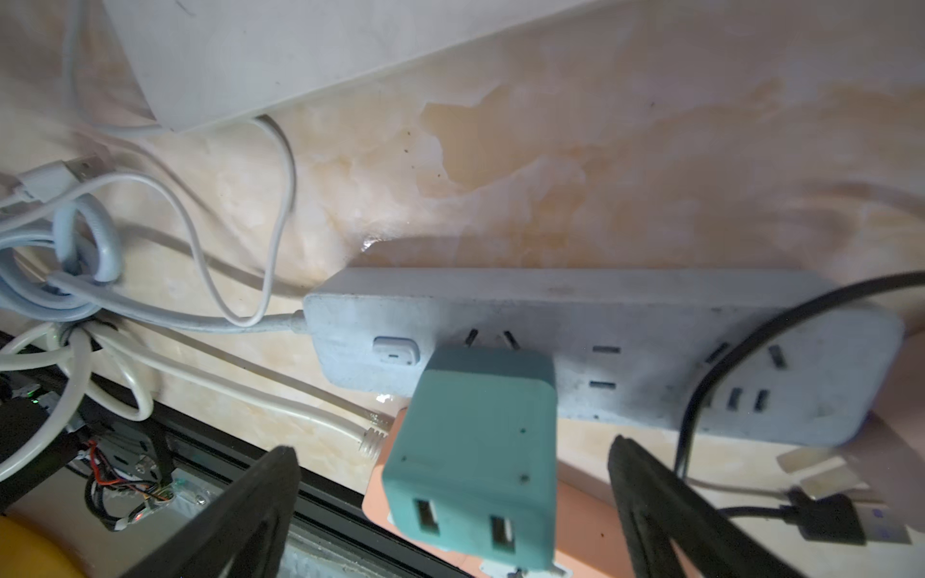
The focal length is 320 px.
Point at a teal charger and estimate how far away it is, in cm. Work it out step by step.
Position in the image: (470, 466)
Edges: (390, 454), (555, 460)
Span in the image = √((555 - 390)² + (460 - 454)²) = 165 px
True span ≈ 4.0 cm
Distance from the camera = focal length × true span / span in the image = 320 × 4.0 / 165 = 7.8 cm
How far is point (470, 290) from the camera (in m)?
0.111
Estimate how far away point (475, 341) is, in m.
0.112
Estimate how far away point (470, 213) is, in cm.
12.3
